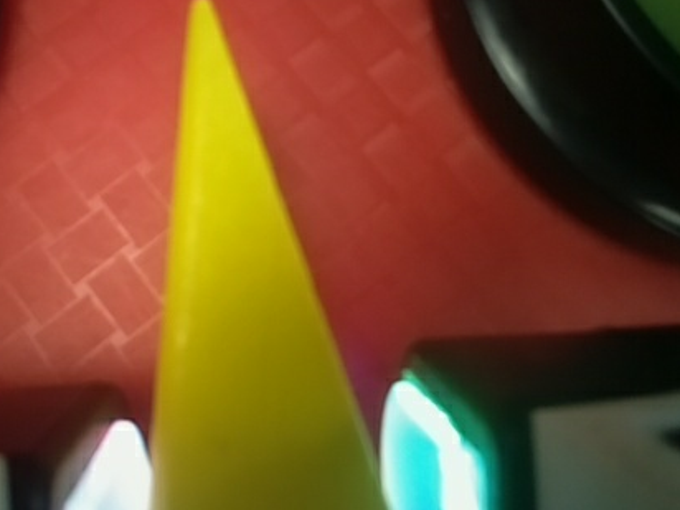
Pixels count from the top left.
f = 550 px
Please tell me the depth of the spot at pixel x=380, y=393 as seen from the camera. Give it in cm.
7 centimeters.
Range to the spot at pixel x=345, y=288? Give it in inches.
3 inches.
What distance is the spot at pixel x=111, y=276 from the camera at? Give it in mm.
70 millimeters.
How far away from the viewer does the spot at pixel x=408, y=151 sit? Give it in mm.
79 millimeters.
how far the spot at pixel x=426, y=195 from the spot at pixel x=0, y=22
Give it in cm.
7 centimeters.
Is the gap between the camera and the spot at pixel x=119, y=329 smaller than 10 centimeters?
Yes.
